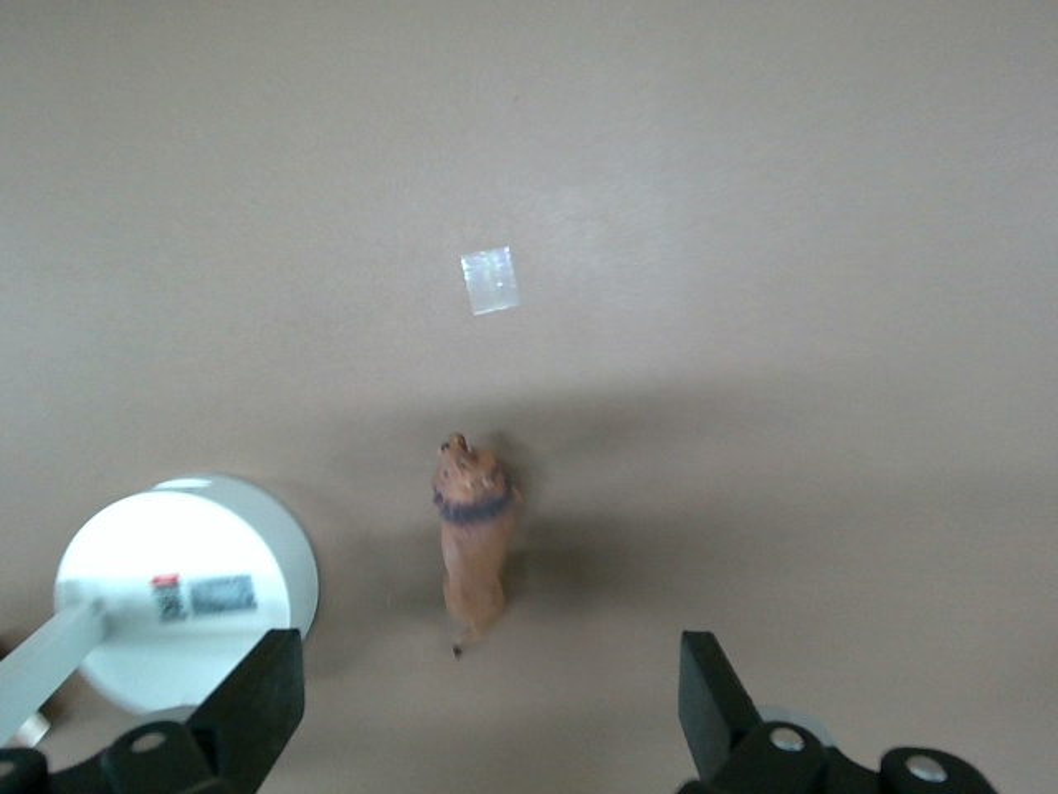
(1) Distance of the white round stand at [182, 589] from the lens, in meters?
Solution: 0.318 meters
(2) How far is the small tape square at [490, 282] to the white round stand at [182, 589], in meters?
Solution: 0.217 meters
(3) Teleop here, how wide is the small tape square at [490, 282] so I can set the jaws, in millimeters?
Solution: 25 millimeters
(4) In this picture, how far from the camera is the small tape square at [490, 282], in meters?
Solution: 0.317 meters
